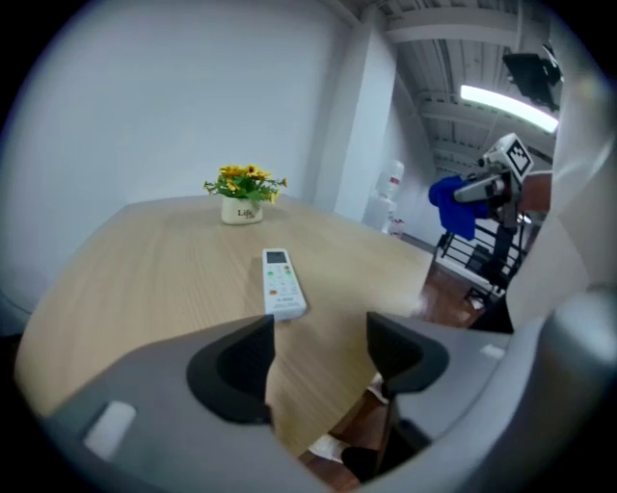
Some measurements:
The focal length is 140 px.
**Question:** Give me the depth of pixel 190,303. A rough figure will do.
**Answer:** 13 cm.

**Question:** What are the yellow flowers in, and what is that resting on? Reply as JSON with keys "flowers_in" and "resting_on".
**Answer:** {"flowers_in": "white pot", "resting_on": "wooden table"}

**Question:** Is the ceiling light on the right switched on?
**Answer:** Yes, the ceiling light is on.

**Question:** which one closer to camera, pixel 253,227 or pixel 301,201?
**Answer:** Pixel 253,227.

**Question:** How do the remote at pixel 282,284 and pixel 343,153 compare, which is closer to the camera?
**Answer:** The remote at pixel 282,284.

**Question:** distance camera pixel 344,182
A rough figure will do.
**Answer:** 101 cm.

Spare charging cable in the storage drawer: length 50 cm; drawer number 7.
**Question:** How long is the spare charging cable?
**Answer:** 50 cm

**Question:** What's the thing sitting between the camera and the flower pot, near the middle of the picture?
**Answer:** It's a white remote control with a small screen and buttons.

